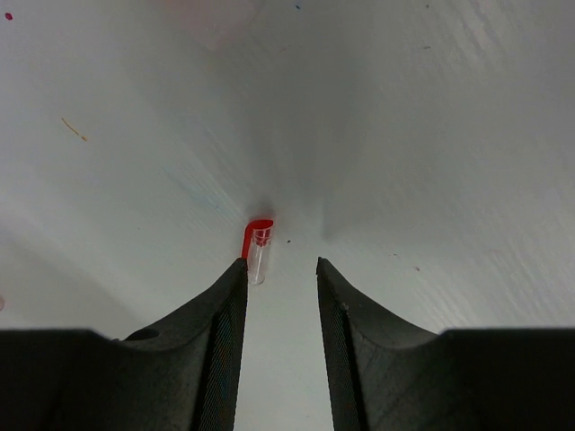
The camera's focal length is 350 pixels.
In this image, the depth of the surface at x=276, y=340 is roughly 20.7 centimetres.
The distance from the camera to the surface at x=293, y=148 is 13.9 centimetres.
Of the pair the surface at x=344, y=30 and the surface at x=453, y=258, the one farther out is the surface at x=453, y=258.
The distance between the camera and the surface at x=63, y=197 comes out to 17.6 centimetres.
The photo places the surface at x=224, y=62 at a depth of 12.6 centimetres.
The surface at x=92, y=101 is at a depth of 14.4 centimetres.
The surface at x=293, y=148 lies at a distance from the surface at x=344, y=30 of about 4.5 centimetres.
